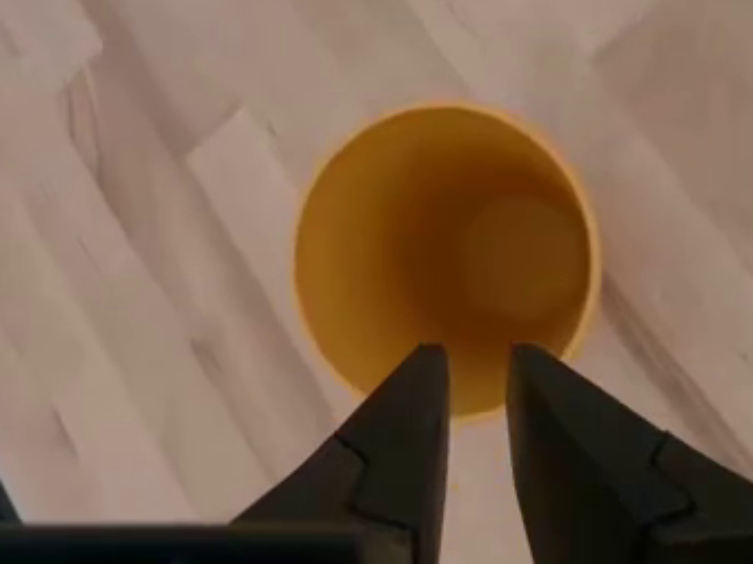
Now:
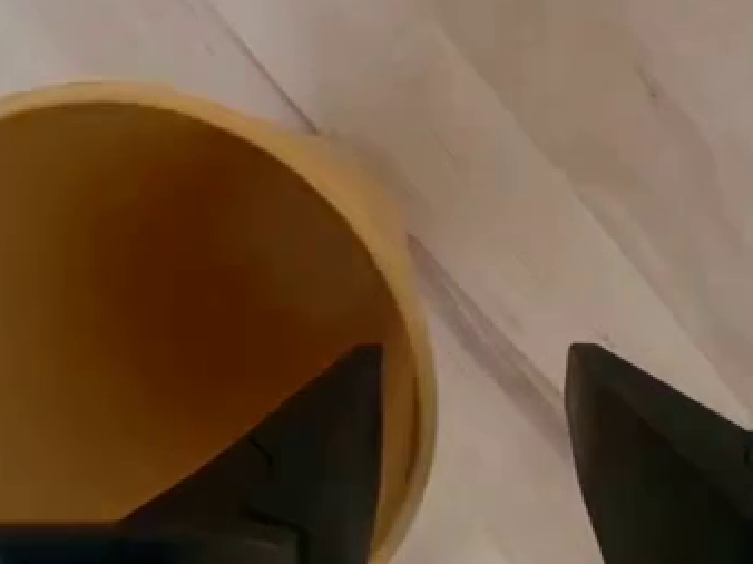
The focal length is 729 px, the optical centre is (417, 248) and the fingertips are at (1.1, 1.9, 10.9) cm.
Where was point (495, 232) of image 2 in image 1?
[661, 266]
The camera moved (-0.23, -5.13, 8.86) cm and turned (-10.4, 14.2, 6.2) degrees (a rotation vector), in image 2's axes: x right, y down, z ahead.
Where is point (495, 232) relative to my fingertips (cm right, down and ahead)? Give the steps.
Match in image 1: (661, 266)
Lens distortion: small
Corrected for the turn = (661, 266) rotated by (10.4, -14.2, -6.2) degrees = (467, 119)
Disparity in y = 119 - 232 = -113 px
Pixels from centre = 119 - 248 = -129 px
Depth = (focal length · move down - pixels from centre · move ahead) / disparity = (729 · (-5.13) - (-129) · 8.86) / (-113) = (-3739.77 - (-1142.94)) / (-113) = -2596.83 / (-113) = 23.0 cm
Right of the camera = (x - centre x) · depth / focal length = (495 - 417) · 23.0 / 729 = 2.5 cm
Down from the camera = (y - centre y) · depth / focal length = (232 - 248) · 23.0 / 729 = -0.5 cm
Offset = (right, down, depth) - fingertips = (2.5, -0.5, 23.0) - (1.1, 1.9, 10.9) = (1.4, -2.4, 12.1) cm
Is that point where the fingertips would close? no
